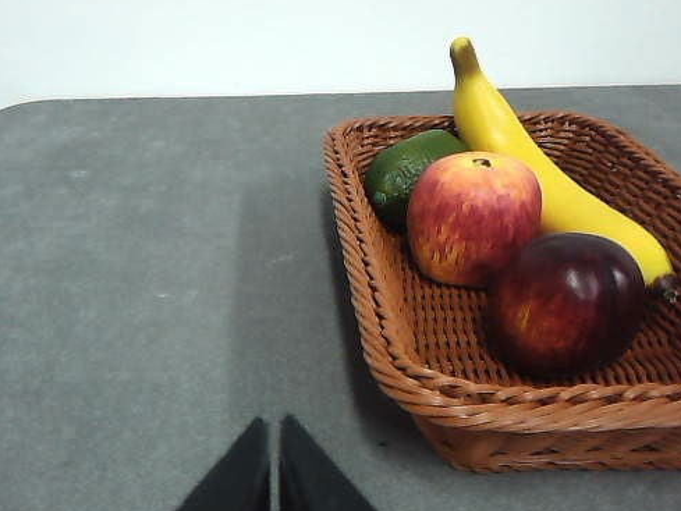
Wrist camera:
From which side should air be blown at the basket at <634, 414> to move it toward the photo's middle, right or left? Format: JSON
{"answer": "right"}
Suppose the apple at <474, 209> and a cup placed at the exact middle of the image trade positions. Which way does the apple travel, right or left? Format: JSON
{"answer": "left"}
Laying a cloth over one half of the frame, left or right, which half leaves the apple covered? Format: JSON
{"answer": "right"}
